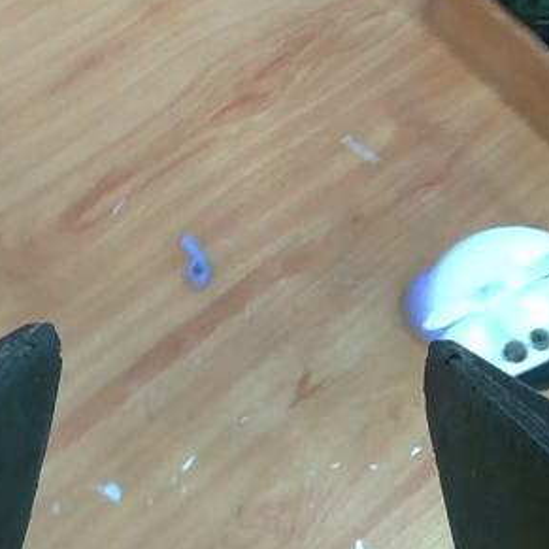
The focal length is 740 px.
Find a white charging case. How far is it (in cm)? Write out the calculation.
Location: (499, 297)
Endpoints: (470, 239), (534, 367)
Apparent size = √((534 - 470)² + (367 - 239)²) = 143 px
True size ≈ 4.2 cm
Depth = focal length × true size / apparent size = 740 × 4.2 / 143 = 21.7 cm
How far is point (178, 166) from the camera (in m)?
0.448
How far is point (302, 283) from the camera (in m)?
0.432
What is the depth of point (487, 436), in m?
0.110
